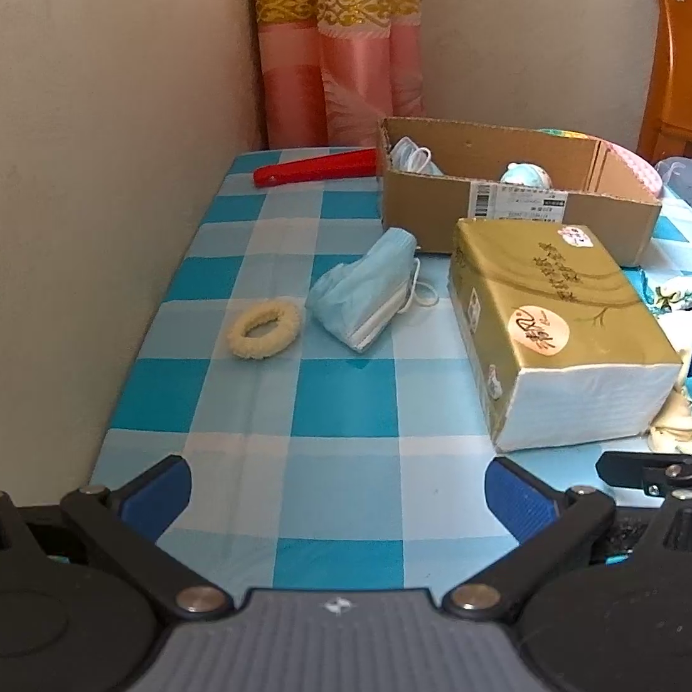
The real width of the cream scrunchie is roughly 5 cm.
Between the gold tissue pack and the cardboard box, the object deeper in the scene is the cardboard box.
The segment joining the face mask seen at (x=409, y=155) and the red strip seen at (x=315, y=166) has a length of 13 cm.
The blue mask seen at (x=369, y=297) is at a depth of 28 cm.
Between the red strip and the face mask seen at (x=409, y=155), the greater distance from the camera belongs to the red strip.
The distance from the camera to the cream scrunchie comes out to 29 cm.
